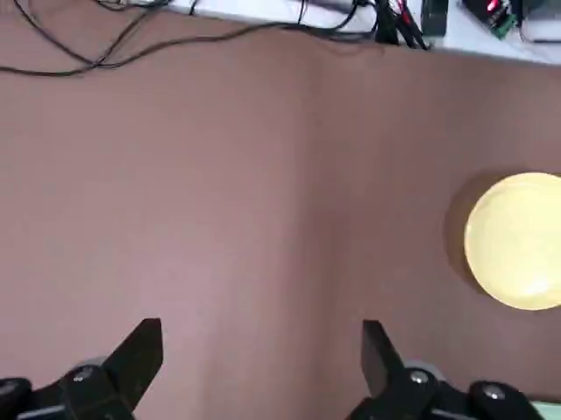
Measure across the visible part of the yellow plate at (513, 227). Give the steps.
Physical span ≈ 17.8 cm
Edge pixels: (512, 176), (512, 306)
Span in the image = 306 - 176 = 130 px
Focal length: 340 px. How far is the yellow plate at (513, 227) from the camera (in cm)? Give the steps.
Distance = focal length * physical span / span in the image = 340 * 17.8 / 130 = 46.6 cm
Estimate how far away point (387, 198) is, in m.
0.472
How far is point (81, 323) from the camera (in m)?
0.464
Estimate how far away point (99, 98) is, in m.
0.466
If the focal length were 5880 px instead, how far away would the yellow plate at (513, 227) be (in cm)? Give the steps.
Distance = focal length * physical span / span in the image = 5880 * 17.8 / 130 = 805.1 cm
